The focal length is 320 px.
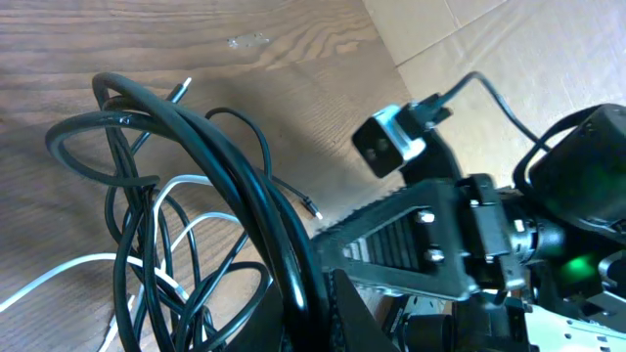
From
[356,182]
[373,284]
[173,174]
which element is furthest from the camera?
[356,182]

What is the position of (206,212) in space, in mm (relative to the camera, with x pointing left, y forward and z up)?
(104, 303, -35)

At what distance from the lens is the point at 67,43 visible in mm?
259

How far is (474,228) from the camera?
16.5 centimetres

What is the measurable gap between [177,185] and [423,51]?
0.74 meters

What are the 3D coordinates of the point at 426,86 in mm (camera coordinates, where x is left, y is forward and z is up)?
(-297, 848, 241)

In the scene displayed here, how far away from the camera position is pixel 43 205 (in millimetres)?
214

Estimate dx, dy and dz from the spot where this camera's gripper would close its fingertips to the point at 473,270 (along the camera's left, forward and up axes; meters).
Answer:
(-0.084, 0.070, -0.015)

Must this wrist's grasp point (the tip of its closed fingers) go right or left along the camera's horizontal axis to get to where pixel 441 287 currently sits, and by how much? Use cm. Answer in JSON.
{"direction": "right", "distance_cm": 6.3}

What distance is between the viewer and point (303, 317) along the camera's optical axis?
0.228ft

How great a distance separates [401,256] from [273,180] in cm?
23.9

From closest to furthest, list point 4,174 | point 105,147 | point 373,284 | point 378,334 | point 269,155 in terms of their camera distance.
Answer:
point 378,334
point 373,284
point 4,174
point 105,147
point 269,155

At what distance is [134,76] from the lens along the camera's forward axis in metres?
0.29

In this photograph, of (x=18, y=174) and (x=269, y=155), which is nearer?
(x=18, y=174)

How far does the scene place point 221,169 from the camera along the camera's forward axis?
2.80 inches

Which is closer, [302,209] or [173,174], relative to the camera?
[173,174]

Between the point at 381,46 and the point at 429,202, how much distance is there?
759mm

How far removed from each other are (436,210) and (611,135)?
0.321 ft

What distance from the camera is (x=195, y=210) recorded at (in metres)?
0.29

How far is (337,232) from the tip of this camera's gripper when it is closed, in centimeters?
6.8

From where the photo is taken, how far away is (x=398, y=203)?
6.69 inches

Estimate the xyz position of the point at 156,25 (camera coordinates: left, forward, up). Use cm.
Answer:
(16.8, 33.1, 15.9)

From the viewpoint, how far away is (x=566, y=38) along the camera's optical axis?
0.68 metres

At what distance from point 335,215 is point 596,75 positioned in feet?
2.26

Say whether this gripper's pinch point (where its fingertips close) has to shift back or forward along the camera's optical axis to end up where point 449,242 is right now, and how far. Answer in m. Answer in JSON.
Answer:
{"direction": "forward", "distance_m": 0.069}

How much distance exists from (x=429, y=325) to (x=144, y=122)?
0.41 metres

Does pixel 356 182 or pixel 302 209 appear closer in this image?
pixel 302 209
